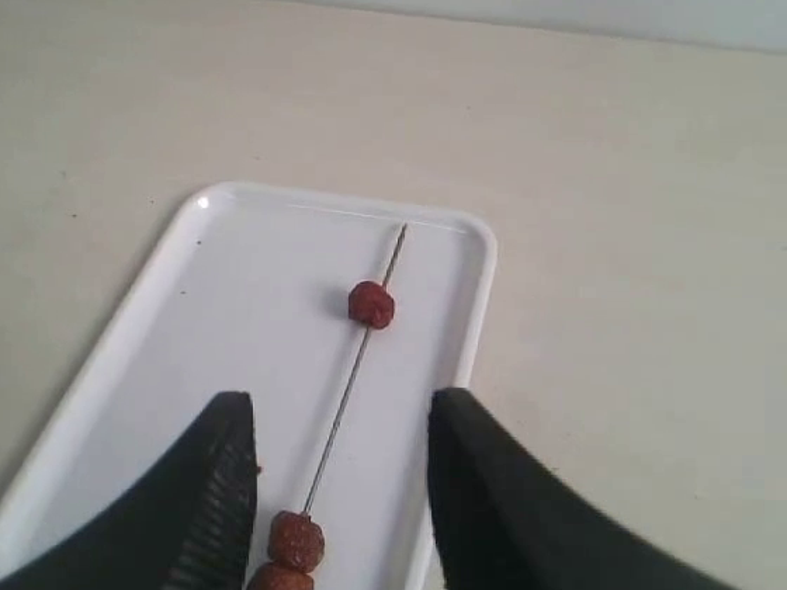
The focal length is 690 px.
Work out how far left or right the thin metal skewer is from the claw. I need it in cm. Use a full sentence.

The lateral move that lines the hand up with the thin metal skewer is 3.9 cm right.

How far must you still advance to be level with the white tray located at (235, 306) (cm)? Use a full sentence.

Along the tool axis, the white tray sits beyond the tool tip by 24.5 cm.

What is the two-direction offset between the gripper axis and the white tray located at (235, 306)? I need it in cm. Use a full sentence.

The alignment correction needed for the white tray located at (235, 306) in the gripper frame is 5.4 cm left and 8.9 cm down.

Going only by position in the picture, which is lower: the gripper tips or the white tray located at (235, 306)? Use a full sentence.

The gripper tips are lower in the picture.

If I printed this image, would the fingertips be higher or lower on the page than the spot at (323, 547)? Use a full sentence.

The fingertips are higher in the image.

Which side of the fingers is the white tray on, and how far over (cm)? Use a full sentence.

The TCP must translate sideways to align with the white tray, by 5.4 cm left.

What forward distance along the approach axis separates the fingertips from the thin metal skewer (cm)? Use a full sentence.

The along-axis distance from the fingertips to the thin metal skewer works out to 26.6 cm.

